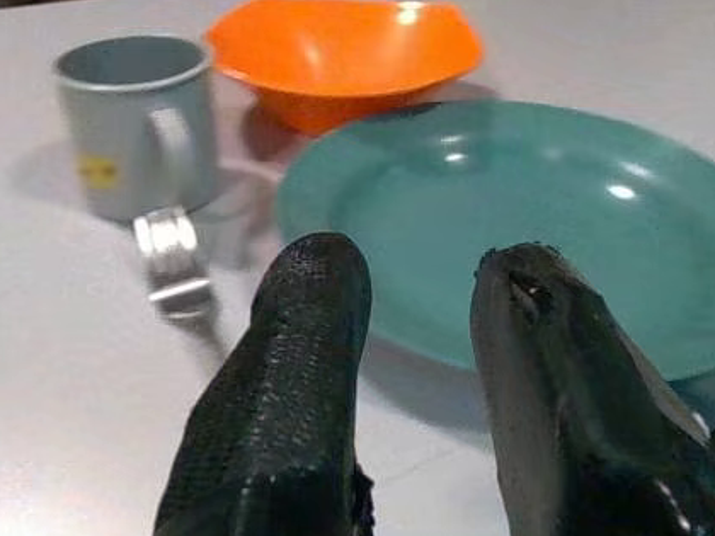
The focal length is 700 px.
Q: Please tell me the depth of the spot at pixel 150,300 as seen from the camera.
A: 30.8 cm.
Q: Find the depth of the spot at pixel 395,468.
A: 24.0 cm.
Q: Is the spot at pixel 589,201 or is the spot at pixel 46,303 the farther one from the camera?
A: The spot at pixel 589,201.
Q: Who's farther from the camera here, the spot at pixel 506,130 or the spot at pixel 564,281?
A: The spot at pixel 506,130.
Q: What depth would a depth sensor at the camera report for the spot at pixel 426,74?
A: 45.6 cm.
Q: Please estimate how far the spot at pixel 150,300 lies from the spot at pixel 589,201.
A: 22.8 cm.
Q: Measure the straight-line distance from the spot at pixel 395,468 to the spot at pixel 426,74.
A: 29.4 cm.
